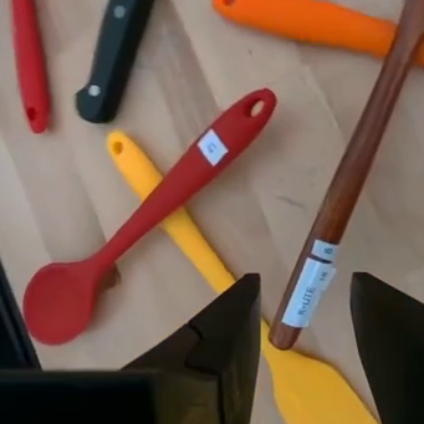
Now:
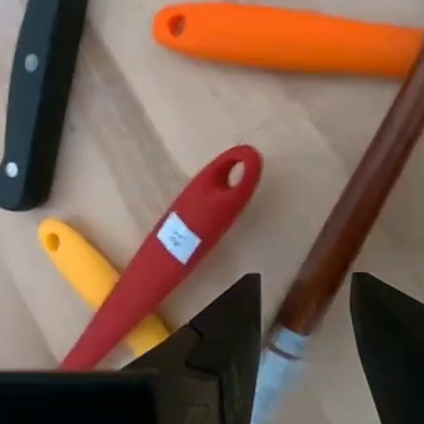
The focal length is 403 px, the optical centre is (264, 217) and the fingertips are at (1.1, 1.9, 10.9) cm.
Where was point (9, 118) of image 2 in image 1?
[97, 52]
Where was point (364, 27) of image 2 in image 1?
[358, 17]
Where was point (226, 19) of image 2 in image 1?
out of view
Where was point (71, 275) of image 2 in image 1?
[128, 173]
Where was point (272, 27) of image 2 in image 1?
[297, 9]
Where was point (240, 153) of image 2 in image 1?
[262, 94]
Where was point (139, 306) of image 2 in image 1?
[175, 199]
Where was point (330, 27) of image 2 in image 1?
[335, 14]
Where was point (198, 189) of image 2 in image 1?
[230, 115]
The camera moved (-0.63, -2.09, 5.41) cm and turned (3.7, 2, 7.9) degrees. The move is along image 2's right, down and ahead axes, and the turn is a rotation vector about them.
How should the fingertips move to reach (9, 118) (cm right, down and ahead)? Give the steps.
Match in image 1: (97, 52)
Lens distortion: small
Without the rotation = (97, 52) rotated by (-3.7, -2, -7.9) degrees = (65, 104)
Disparity in x = 65 - 9 = 56 px
Pixels from centre = 65 - 264 = -199 px
Depth = (focal length * move right - pixels from centre * move ahead) / disparity = (403 * (-0.63) - (-199) * 5.41) / 56 = (-253.89 - (-1076.59)) / 56 = 822.7 / 56 = 14.7 cm
Right of the camera = (x - centre x) * depth / focal length = (9 - 264) * 14.7 / 403 = -9.3 cm
Down from the camera = (y - centre y) * depth / focal length = (118 - 217) * 14.7 / 403 = -3.6 cm
Offset = (right, down, depth) - fingertips = (-9.3, -3.6, 14.7) - (1.1, 1.9, 10.9) = (-10.4, -5.5, 3.8) cm
If I closed now, would that point be between the fingertips? no
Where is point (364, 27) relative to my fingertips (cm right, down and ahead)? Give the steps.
Match in image 1: (358, 17)
Lens distortion: small
Without the rotation = (358, 17) rotated by (-3.7, -2, -7.9) degrees = (315, 40)
Disparity in x = 315 - 364 = -49 px
Pixels from centre = 315 - 264 = 51 px
Depth = (focal length * move right - pixels from centre * move ahead) / disparity = (403 * (-0.63) - 51 * 5.41) / (-49) = (-253.89 - 275.91) / (-49) = -529.8 / (-49) = 10.8 cm
Right of the camera = (x - centre x) * depth / focal length = (364 - 264) * 10.8 / 403 = 2.7 cm
Down from the camera = (y - centre y) * depth / focal length = (27 - 217) * 10.8 / 403 = -5.1 cm
Offset = (right, down, depth) - fingertips = (2.7, -5.1, 10.8) - (1.1, 1.9, 10.9) = (1.6, -7.0, -0.1) cm
If I closed now, would that point be between the fingertips? no
